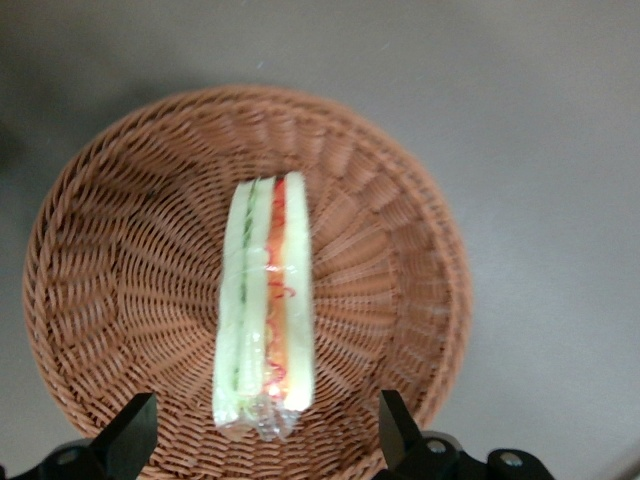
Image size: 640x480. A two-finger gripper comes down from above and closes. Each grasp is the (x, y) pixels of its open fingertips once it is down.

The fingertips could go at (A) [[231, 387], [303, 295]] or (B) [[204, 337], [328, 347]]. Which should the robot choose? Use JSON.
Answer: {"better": "B", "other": "finger_hits_object"}

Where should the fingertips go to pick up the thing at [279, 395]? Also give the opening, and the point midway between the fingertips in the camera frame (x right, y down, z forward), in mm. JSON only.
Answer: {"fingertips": [[199, 345], [333, 323]], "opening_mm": 77, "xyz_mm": [-32, 51, 221]}

